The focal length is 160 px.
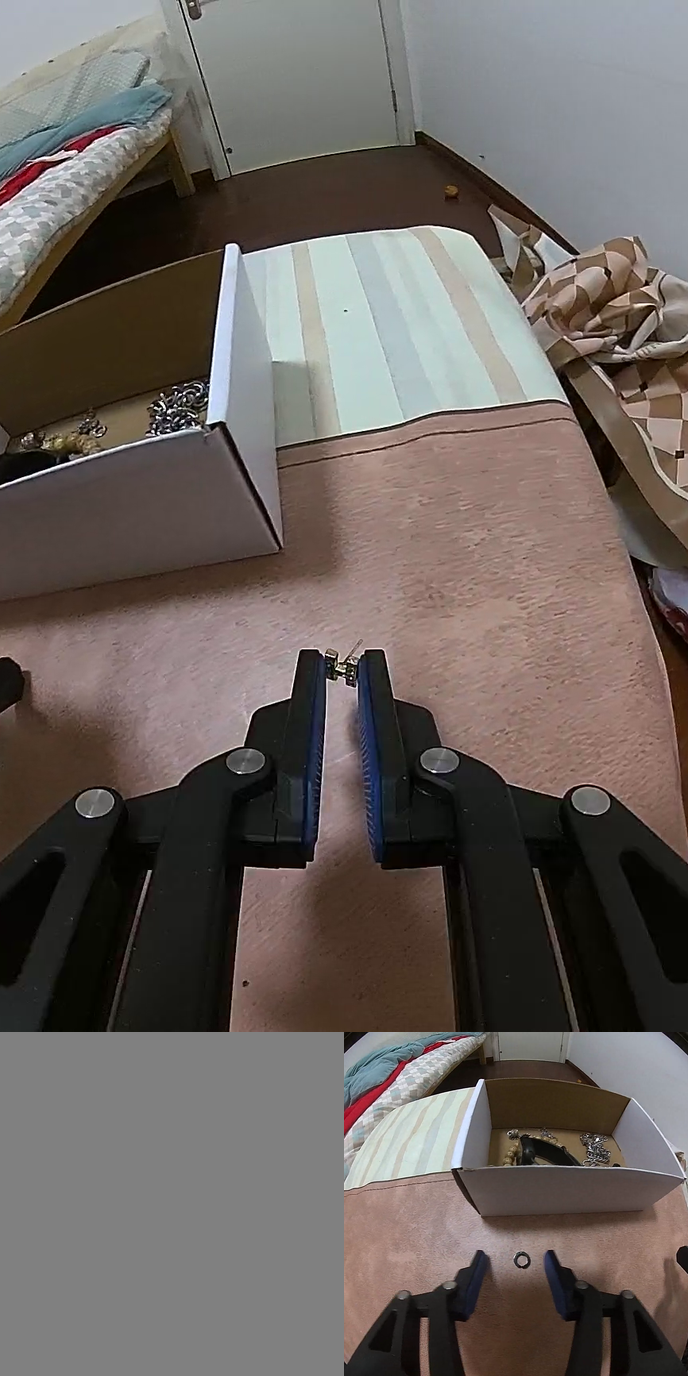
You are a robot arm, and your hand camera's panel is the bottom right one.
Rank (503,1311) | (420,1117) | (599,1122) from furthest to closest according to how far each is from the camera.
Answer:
(420,1117) → (599,1122) → (503,1311)

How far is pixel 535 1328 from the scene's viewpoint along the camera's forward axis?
100mm

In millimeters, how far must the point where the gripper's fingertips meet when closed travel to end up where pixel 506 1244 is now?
10

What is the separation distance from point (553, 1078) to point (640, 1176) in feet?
5.374

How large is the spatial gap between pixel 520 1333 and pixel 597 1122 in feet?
0.792

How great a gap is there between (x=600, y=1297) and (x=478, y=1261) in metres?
0.079

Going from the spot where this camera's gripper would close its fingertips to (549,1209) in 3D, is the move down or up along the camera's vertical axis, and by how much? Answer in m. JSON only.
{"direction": "up", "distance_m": 0.037}

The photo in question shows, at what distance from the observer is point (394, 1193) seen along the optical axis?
15.2 cm

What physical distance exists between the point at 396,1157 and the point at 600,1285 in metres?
0.284

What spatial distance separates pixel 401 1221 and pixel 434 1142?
10.8 centimetres

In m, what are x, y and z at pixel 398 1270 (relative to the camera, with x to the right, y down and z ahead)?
(-0.114, 0.063, 0.117)

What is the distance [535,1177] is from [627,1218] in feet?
0.401

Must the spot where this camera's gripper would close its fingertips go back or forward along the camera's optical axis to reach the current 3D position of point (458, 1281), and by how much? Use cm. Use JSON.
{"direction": "back", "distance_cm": 4.9}

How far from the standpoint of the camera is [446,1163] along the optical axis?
0.166 m

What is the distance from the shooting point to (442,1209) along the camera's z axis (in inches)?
5.65

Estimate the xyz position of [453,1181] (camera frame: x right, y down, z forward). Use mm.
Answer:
(-63, -23, 156)

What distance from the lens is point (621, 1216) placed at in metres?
0.140

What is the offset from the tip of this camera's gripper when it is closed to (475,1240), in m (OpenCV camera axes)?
(-0.033, -0.010, 0.003)

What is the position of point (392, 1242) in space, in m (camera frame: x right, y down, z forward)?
(-0.128, 0.039, 0.128)

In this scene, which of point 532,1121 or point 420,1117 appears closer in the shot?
point 532,1121

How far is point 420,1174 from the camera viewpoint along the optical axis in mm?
162

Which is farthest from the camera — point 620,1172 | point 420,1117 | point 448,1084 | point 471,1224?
point 448,1084

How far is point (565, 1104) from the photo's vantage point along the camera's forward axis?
0.503 feet

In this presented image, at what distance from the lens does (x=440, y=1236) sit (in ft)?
0.435

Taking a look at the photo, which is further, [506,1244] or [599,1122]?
[599,1122]

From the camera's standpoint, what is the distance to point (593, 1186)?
94 mm

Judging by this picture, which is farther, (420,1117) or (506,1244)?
(420,1117)
